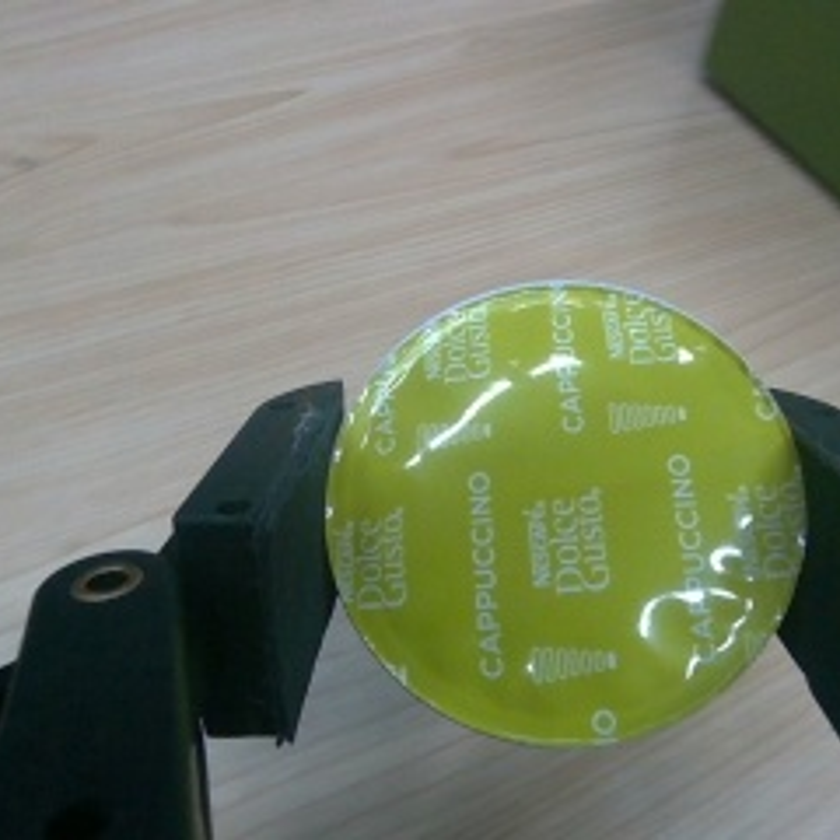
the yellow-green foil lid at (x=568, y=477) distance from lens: 7.5 centimetres
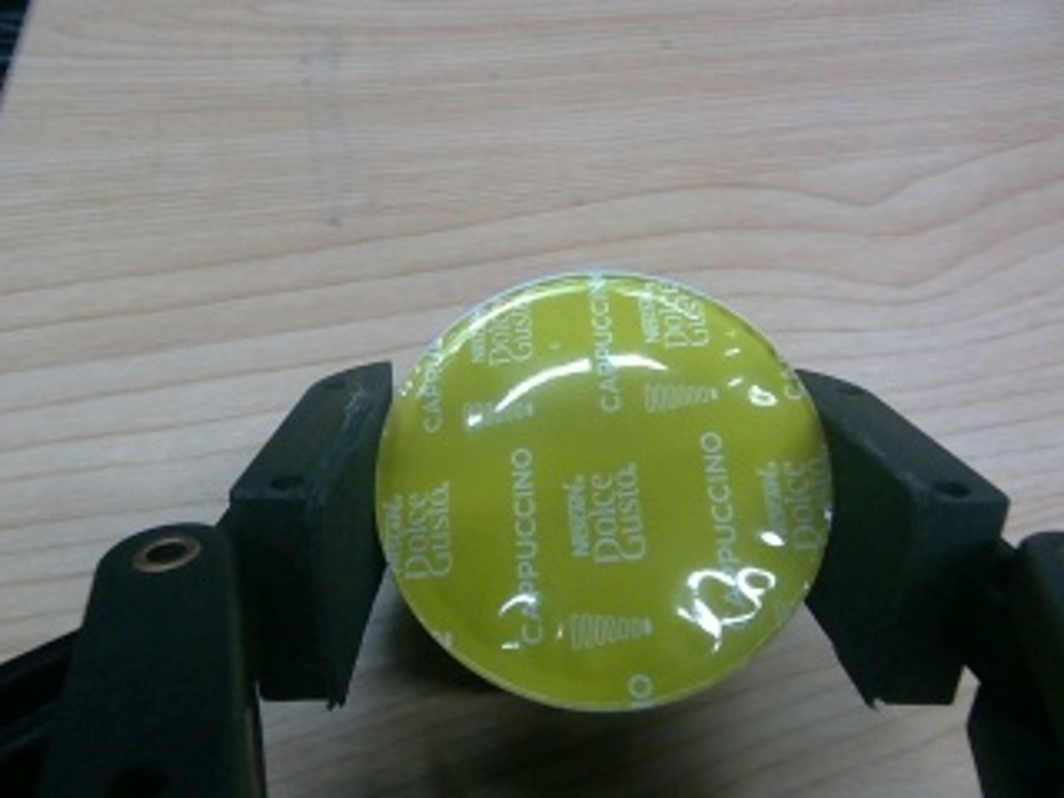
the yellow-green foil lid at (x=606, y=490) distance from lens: 7.3 centimetres
